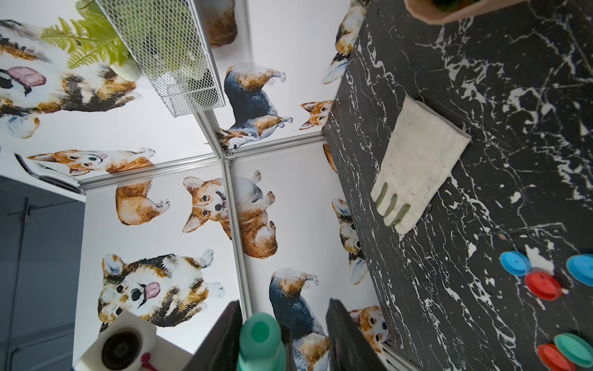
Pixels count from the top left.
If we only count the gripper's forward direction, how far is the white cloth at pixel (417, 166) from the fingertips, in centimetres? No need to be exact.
29 cm
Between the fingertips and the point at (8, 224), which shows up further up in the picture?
The point at (8, 224)
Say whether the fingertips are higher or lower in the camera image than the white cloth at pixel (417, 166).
Lower
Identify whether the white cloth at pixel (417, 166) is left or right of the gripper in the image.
Right
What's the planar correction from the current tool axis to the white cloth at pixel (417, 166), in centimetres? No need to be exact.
23 cm to the right and 5 cm down
